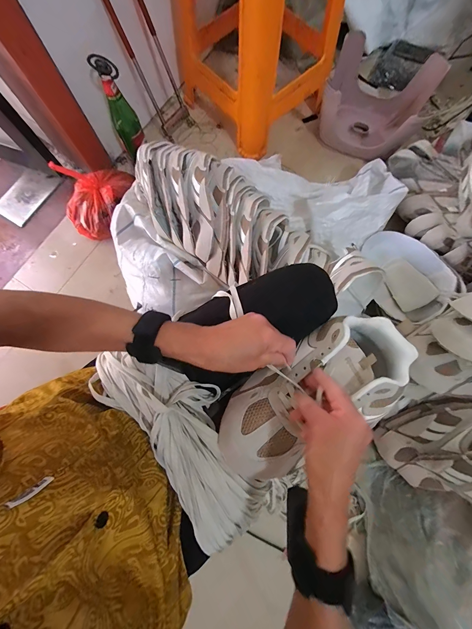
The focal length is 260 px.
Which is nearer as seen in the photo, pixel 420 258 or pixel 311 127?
pixel 420 258

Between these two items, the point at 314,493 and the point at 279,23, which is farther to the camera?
the point at 279,23

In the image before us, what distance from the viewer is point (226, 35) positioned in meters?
0.851

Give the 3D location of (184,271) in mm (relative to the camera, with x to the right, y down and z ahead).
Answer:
(-122, -103, 628)

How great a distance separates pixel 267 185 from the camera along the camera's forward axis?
686 millimetres

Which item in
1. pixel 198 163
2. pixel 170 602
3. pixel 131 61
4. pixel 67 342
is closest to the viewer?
pixel 67 342

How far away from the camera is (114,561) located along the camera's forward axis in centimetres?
24.9

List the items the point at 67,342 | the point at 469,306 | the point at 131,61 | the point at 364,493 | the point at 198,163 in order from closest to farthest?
1. the point at 67,342
2. the point at 469,306
3. the point at 198,163
4. the point at 364,493
5. the point at 131,61

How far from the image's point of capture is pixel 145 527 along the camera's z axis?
0.268 metres

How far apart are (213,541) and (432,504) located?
51.4cm

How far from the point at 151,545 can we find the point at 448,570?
59.6cm

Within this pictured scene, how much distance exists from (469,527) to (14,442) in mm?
785

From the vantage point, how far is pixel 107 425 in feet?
1.029

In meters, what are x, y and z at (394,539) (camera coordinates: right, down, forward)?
(0.344, 0.488, 0.570)

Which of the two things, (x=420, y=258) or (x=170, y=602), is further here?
(x=420, y=258)

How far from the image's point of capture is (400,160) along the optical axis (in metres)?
0.759

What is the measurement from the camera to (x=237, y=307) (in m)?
0.341

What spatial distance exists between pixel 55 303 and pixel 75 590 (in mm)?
231

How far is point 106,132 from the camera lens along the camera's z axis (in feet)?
3.242

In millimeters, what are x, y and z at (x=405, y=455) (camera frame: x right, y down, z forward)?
(362, 301, 561)

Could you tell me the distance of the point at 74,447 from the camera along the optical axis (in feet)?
0.823

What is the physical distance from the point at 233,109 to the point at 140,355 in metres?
0.796

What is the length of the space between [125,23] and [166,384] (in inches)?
39.81
